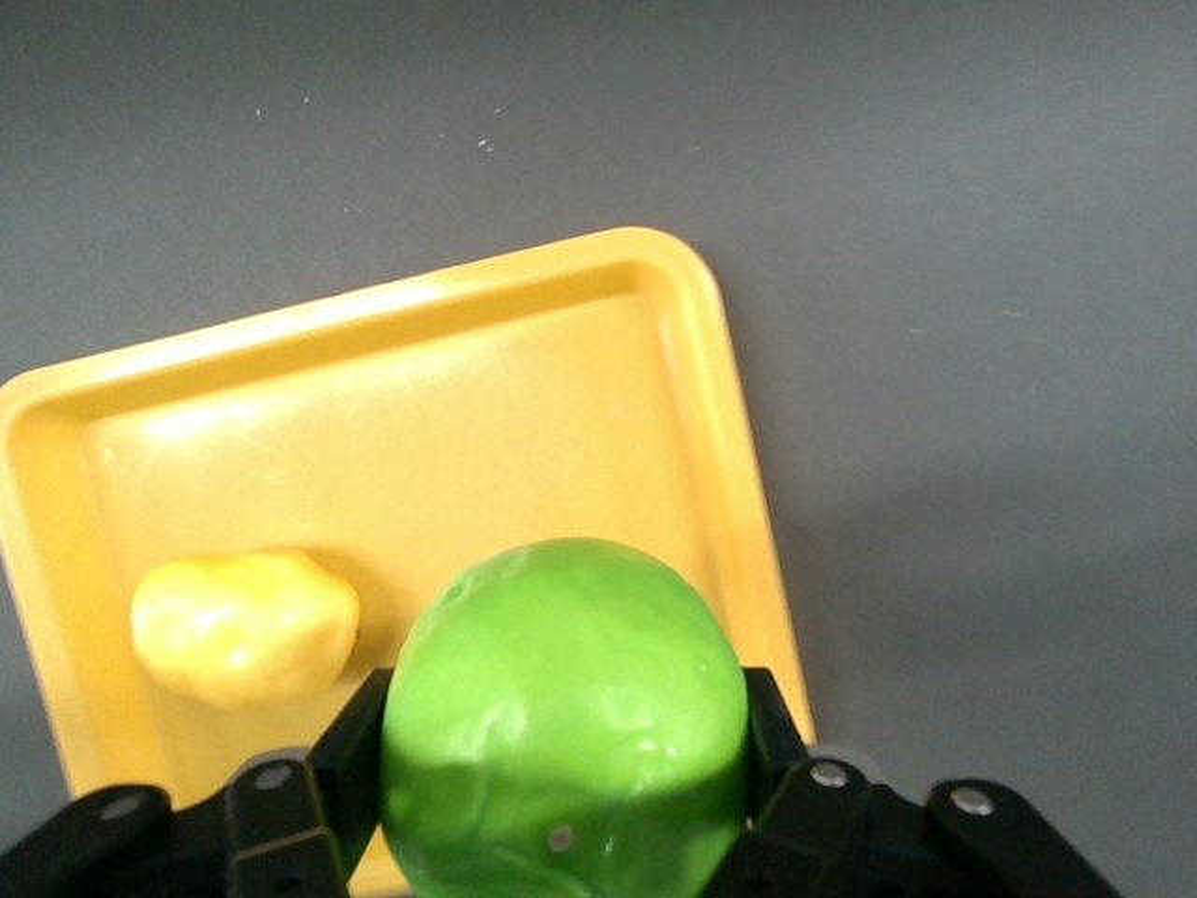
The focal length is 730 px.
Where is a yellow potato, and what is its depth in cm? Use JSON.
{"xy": [255, 627], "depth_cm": 28.0}
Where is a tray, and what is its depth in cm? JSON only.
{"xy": [421, 425], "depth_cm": 32.7}
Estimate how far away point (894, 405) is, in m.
0.33
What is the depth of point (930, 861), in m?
0.10
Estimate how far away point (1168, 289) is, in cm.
32.6
